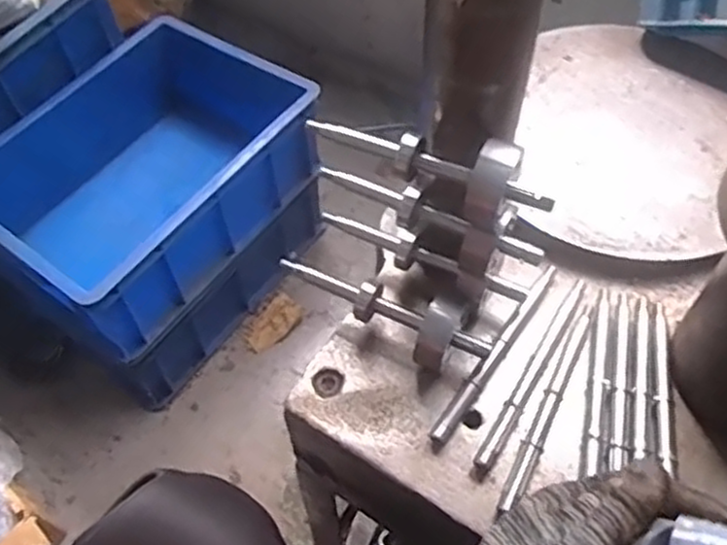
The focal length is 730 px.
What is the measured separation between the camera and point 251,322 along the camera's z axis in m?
1.04

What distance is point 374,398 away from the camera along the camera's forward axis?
514 mm

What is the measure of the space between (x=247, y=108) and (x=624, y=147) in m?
0.67

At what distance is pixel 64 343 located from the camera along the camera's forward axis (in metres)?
0.99

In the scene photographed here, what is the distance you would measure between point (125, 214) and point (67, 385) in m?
0.25

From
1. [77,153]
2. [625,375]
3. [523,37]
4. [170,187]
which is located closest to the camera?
[523,37]

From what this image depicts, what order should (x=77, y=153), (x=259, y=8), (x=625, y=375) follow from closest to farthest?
1. (x=625, y=375)
2. (x=77, y=153)
3. (x=259, y=8)

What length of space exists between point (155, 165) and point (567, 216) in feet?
2.27

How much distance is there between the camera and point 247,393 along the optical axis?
0.99 metres

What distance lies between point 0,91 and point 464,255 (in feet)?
2.16

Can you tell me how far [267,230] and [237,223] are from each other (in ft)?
0.25

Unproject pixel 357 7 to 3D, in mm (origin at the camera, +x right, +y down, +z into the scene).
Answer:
(-13, -493, 1321)

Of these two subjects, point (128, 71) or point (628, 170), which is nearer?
point (628, 170)

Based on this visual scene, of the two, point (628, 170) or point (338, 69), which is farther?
point (338, 69)

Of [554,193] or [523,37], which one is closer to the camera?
[523,37]

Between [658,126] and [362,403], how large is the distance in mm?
346

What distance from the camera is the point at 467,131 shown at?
17.83 inches

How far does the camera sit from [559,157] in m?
0.60

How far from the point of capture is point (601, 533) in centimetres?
32.7

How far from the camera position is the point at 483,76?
0.42 meters

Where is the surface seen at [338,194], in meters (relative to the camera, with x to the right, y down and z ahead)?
(-0.043, -0.130, 1.197)

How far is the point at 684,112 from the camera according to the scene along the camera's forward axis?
62.8 cm

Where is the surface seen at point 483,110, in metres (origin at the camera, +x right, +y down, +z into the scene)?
(0.072, -0.099, 0.440)
